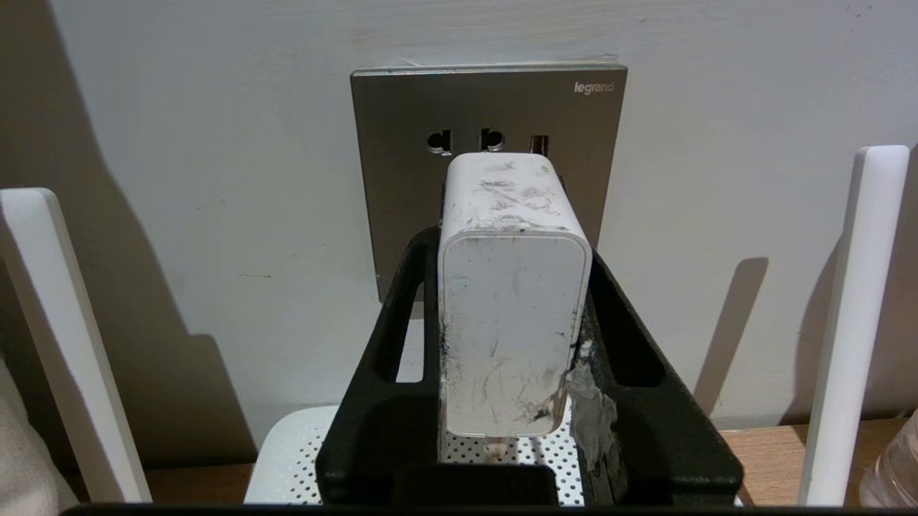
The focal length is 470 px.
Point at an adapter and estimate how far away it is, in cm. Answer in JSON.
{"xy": [510, 302], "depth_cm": 9.5}
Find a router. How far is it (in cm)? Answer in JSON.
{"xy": [287, 459], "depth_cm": 20.8}
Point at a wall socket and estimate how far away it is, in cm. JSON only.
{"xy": [402, 144], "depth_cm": 15.6}
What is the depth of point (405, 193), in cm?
16.6
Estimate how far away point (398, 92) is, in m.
0.15
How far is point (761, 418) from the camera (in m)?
0.27
